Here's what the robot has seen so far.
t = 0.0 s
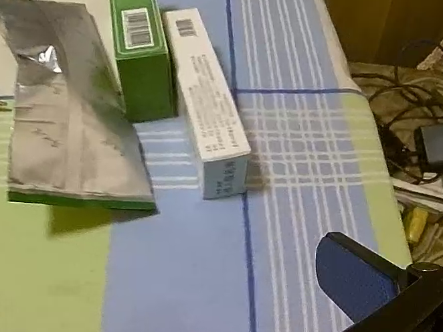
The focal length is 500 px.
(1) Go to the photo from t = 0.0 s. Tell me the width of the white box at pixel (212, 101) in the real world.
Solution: 0.029m.
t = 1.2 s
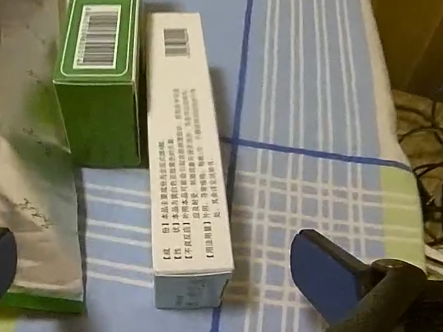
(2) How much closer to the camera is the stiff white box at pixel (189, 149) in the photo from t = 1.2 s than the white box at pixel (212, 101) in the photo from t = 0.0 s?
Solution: 0.095m.
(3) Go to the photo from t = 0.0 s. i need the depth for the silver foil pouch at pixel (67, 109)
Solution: 0.277m.
